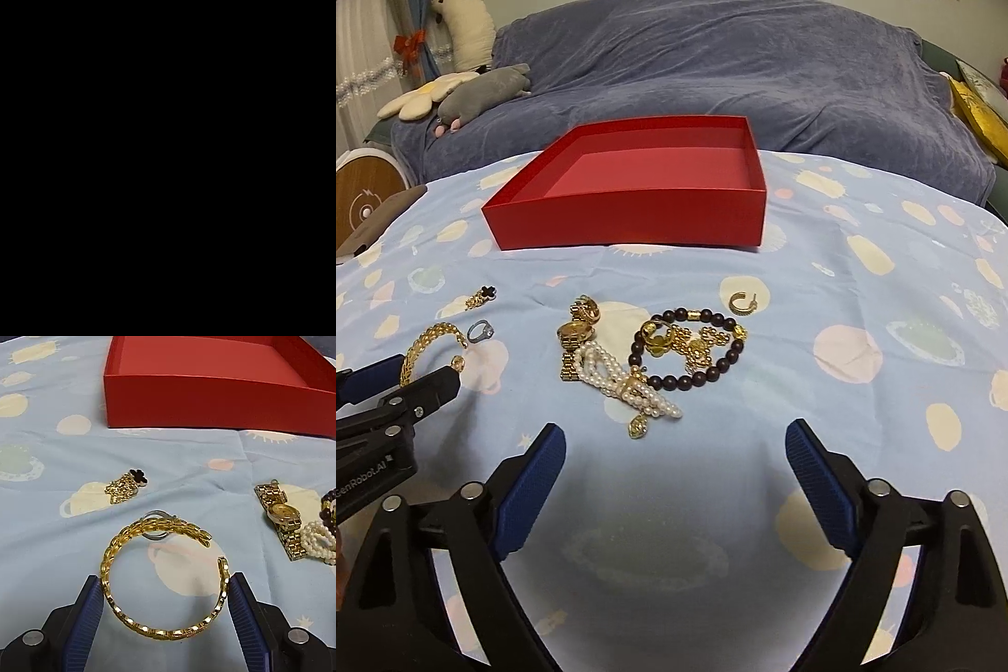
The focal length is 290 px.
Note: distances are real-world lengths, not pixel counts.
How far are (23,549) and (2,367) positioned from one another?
0.931ft

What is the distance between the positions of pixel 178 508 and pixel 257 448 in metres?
0.095

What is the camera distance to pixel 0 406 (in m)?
0.243

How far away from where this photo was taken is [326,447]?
0.244 meters

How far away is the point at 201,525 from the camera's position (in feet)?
0.583

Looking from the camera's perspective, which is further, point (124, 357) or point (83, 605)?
point (124, 357)

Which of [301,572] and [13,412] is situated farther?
[13,412]

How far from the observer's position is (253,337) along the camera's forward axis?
0.382 metres

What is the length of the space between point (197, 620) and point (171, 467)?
4.30 inches

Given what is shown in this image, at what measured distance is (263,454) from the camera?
22.6cm

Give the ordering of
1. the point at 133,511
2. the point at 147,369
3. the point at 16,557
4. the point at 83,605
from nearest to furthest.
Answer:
the point at 83,605, the point at 16,557, the point at 133,511, the point at 147,369

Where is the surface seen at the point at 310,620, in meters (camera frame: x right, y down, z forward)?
(0.083, 0.067, 0.142)

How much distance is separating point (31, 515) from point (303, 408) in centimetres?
23.1

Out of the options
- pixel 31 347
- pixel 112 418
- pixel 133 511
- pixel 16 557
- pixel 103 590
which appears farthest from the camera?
pixel 31 347

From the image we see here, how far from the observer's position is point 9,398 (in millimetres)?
252

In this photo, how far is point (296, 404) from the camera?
0.723 feet

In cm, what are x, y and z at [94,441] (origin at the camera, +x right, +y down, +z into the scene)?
(-5.8, -5.0, 21.8)

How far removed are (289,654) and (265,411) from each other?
0.204 metres

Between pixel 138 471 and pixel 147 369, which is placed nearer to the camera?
pixel 138 471

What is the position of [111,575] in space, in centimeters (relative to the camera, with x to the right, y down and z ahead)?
(-3.1, 3.9, 15.2)

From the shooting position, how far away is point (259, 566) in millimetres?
163

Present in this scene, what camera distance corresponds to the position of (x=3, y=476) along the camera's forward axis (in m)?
0.187

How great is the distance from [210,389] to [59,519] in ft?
0.472
